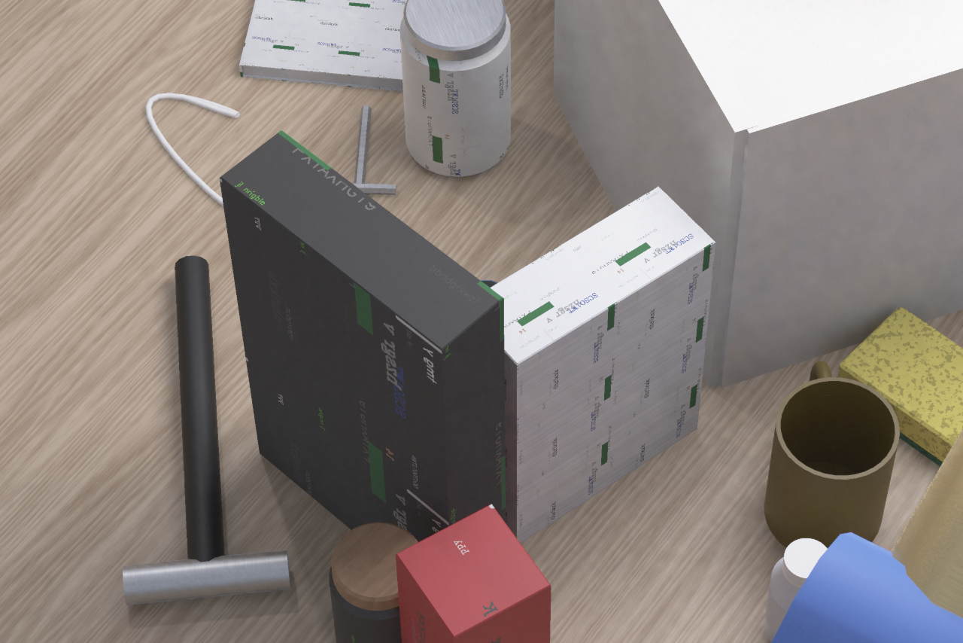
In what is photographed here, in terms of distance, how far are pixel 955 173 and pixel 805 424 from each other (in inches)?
7.74

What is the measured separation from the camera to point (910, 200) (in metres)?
1.75

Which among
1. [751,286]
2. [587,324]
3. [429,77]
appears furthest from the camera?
[429,77]

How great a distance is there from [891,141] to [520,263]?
0.34m

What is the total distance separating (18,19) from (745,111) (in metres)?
0.70

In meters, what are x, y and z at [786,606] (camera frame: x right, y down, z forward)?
(0.197, 0.184, 1.673)

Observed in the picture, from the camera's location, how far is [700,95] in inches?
65.52

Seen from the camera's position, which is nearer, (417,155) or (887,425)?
(887,425)

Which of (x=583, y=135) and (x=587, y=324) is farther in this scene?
(x=583, y=135)

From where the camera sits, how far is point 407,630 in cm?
160.7

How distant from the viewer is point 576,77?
1931 millimetres

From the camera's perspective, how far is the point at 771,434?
1820 mm

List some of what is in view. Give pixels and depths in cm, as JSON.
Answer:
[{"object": "hex key", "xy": [363, 159], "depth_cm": 196.4}]

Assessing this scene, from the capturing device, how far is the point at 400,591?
5.175 ft

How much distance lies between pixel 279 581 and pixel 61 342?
27.2 centimetres

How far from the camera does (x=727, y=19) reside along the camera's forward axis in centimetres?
167.7

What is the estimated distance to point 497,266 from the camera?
6.269 ft

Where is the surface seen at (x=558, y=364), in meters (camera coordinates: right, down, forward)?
(0.049, 0.027, 1.629)
